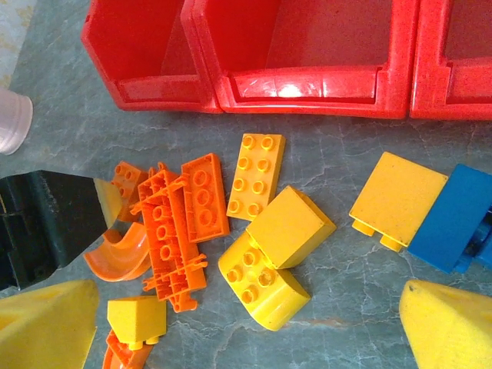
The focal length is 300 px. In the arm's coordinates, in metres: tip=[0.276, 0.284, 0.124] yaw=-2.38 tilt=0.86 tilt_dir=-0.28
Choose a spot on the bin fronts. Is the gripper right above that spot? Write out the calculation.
Bin fronts: pixel (300, 84)
Going straight down, the gripper lands at: (339, 279)
Offset right in the image ≈ -0.003 m
Offset up in the image ≈ 0.111 m
Image right, in the arm's axes = (cos(yaw), sin(yaw)) = (cos(-2.38), sin(-2.38)) = (-0.724, -0.690)
Image up, in the arm's axes = (-sin(yaw), cos(yaw)) = (0.690, -0.724)
Move = offset right · image right + offset up · image up = -0.003 · (-0.724, -0.690) + 0.111 · (0.690, -0.724) = (0.079, -0.078) m
Goal = tip + move = (0.276, 0.284) + (0.079, -0.078) = (0.355, 0.206) m
Length of the move = √(0.079² + (-0.078)²) = 0.111 m
Lined up (within 0.02 m)? 0.111 ≥ 0.02, so no
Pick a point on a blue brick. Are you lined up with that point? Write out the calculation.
Blue brick: pixel (453, 219)
Going straight down, the gripper lands at: (339, 279)
Offset right in the image ≈ 0.062 m
Offset up in the image ≈ 0.028 m
Image right, in the arm's axes = (cos(yaw), sin(yaw)) = (cos(-2.38), sin(-2.38)) = (-0.724, -0.690)
Image up, in the arm's axes = (-sin(yaw), cos(yaw)) = (0.690, -0.724)
Move = offset right · image right + offset up · image up = 0.062 · (-0.724, -0.690) + 0.028 · (0.690, -0.724) = (-0.026, -0.063) m
Goal = tip + move = (0.276, 0.284) + (-0.026, -0.063) = (0.250, 0.221) m
Length of the move = √((-0.026)² + (-0.063)²) = 0.068 m
Lined up (within 0.02 m)? 0.068 ≥ 0.02, so no
